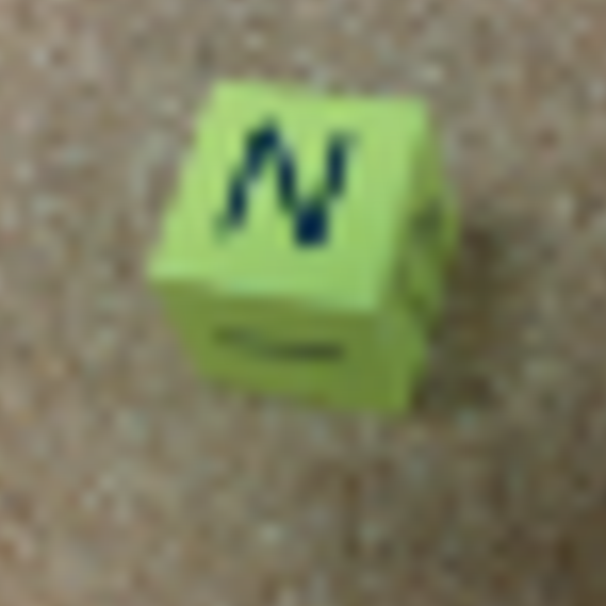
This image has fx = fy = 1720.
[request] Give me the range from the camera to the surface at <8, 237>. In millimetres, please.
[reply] 295
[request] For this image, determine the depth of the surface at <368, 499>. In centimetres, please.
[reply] 26.0
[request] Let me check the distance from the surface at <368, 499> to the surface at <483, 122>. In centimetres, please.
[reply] 7.0
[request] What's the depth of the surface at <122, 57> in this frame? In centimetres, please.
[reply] 31.0
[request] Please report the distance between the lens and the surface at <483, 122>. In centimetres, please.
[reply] 28.9
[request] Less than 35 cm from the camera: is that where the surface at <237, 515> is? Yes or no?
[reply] Yes
